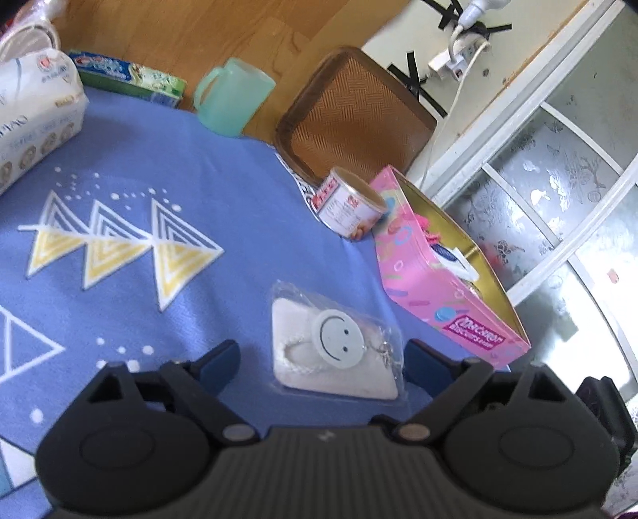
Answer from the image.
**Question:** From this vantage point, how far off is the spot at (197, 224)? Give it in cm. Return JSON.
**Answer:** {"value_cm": 20.2}

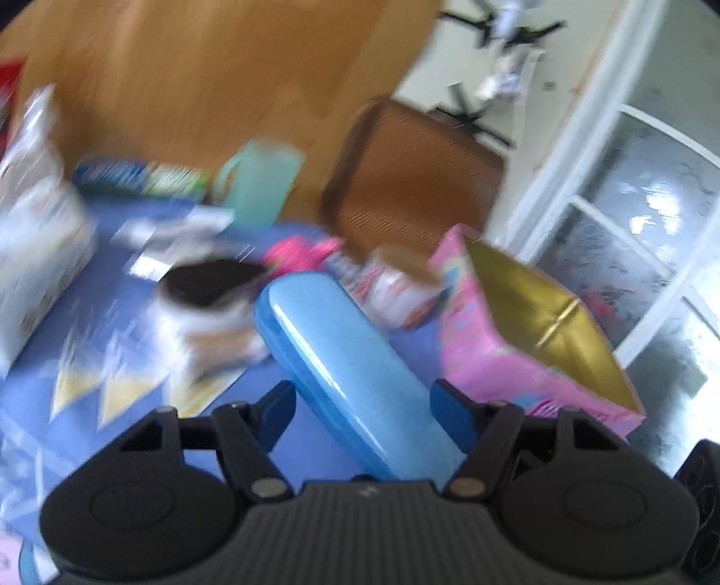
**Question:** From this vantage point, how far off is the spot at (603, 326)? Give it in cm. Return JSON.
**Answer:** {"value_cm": 55.4}

